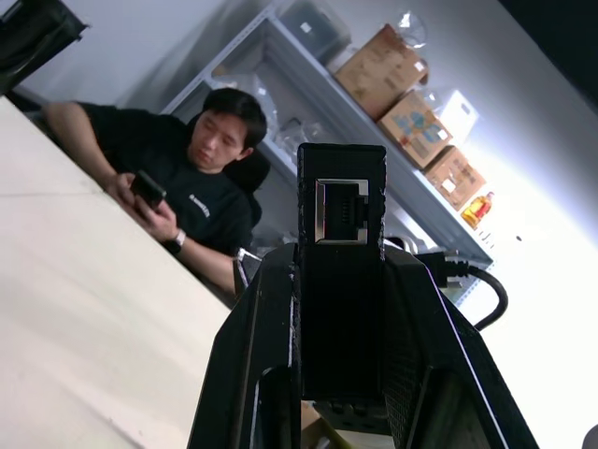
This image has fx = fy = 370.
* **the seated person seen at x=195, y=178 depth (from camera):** 111 centimeters
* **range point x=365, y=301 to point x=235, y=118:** 100 centimeters
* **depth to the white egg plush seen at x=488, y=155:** not found
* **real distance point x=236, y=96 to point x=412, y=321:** 103 centimeters
